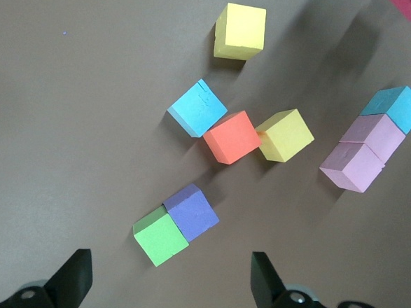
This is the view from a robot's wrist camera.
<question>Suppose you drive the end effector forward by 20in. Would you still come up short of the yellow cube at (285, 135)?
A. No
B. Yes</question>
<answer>A.</answer>
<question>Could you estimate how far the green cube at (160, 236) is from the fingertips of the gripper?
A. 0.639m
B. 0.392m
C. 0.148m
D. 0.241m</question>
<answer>D.</answer>
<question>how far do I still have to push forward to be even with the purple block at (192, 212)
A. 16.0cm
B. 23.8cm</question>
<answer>B.</answer>
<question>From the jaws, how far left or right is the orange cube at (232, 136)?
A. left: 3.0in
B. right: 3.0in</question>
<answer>B.</answer>
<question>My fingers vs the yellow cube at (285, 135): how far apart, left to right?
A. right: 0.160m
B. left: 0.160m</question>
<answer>A.</answer>
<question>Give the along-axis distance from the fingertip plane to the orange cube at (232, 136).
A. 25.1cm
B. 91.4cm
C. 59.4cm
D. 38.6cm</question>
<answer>A.</answer>
